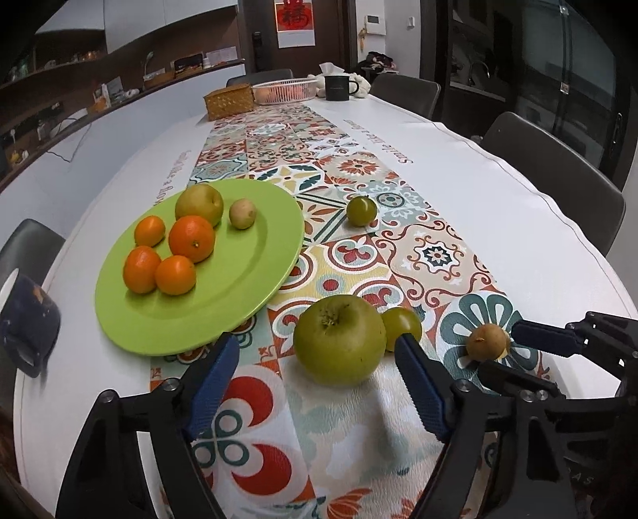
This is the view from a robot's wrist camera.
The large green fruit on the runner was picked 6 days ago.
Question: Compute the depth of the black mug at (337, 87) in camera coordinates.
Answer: 25.8 in

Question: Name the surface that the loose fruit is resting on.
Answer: A patterned runner on a white table.

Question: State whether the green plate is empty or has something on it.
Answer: The green plate has several pieces of fruit on it.

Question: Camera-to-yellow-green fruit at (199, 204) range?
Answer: 7.9 in

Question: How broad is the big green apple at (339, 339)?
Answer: 1.8 in

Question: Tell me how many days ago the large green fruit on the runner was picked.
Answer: It was picked 6 days ago.

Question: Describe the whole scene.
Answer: A white table with a colorful tile-patterned runner holds a green plate of fruit, with more fruit lying directly on the runner. Black gripper parts reach in from the bottom and right, and baskets and a dark mug sit at the far end. Dark chairs surround the table, with a cluttered shelf along the left and glass-fronted doors on the right.

